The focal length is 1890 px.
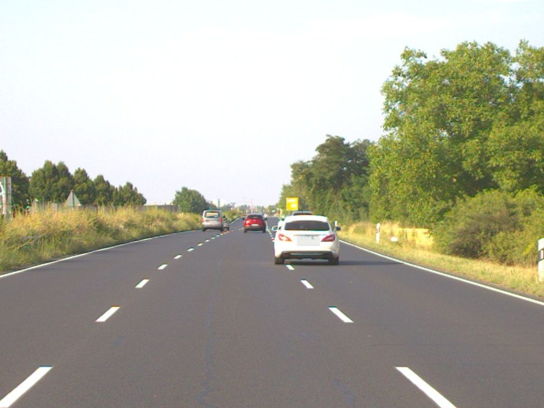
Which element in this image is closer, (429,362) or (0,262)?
(429,362)

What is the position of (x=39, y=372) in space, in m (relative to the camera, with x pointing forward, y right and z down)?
(18.25, -2.26, 1.62)

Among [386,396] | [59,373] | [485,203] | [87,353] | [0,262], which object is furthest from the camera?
[485,203]

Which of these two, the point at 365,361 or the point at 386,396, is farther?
the point at 365,361

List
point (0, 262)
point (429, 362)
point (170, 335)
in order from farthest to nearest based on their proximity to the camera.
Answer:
point (0, 262), point (170, 335), point (429, 362)

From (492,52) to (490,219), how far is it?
40.5 ft

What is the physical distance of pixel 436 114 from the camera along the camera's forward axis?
78.6m

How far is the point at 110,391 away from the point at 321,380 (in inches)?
86.1

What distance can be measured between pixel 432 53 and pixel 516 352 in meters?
59.6

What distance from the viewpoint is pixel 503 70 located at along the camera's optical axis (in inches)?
3109

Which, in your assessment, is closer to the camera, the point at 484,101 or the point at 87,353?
the point at 87,353

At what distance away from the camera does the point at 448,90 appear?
262ft

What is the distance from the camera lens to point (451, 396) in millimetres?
15854

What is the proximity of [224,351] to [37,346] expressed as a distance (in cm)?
219

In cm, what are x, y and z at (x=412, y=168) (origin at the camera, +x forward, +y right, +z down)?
(7825, 580, -148)

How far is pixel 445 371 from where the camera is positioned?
60.6 ft

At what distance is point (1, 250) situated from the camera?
49412mm

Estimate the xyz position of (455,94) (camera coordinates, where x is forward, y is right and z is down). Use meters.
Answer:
(79.52, 7.69, -4.55)

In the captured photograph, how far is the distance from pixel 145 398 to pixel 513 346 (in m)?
7.56

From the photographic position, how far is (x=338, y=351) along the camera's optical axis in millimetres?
20928

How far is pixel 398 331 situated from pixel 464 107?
54.4m

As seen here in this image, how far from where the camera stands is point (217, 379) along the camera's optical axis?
17422mm

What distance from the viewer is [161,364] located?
62.6 ft
